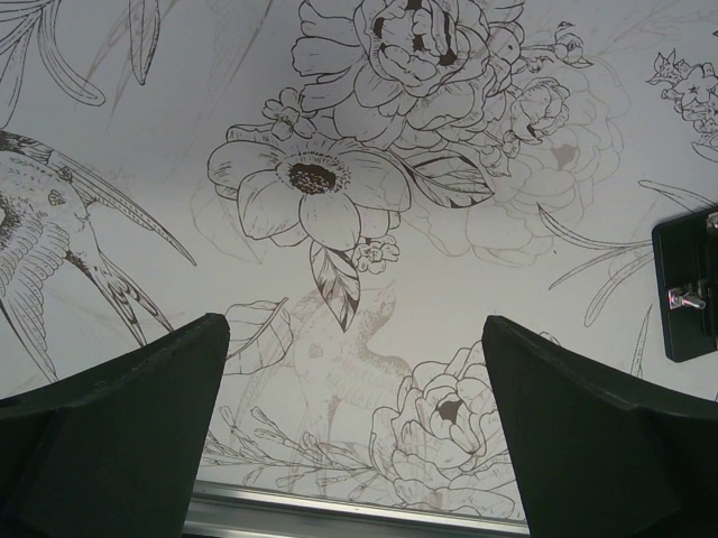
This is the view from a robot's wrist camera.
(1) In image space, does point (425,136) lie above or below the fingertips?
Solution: Above.
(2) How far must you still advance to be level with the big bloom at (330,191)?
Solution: Roughly 90 millimeters.
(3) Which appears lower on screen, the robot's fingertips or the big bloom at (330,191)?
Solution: The robot's fingertips.
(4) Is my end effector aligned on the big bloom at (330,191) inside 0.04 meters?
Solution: Yes.
